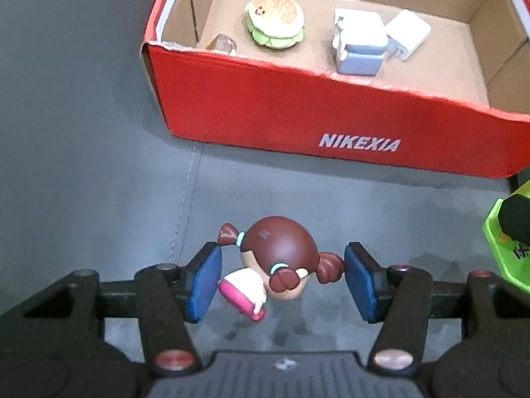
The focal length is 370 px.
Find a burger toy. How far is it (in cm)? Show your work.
Position in the image: (274, 19)
Edges: (244, 22), (304, 22)
Size in the image = 304 - 244 = 60 px
True size: about 5.6 cm
Distance = focal length * true size / size in the image = 370 * 5.6 / 60 = 34.5 cm
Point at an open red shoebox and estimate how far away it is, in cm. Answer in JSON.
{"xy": [338, 123], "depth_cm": 23.6}
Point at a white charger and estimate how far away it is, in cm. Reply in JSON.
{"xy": [411, 32], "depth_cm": 32.8}
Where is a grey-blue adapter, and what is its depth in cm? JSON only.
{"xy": [361, 41], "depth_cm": 29.2}
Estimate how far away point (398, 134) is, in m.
0.239
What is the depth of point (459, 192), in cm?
28.6
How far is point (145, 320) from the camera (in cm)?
7.1
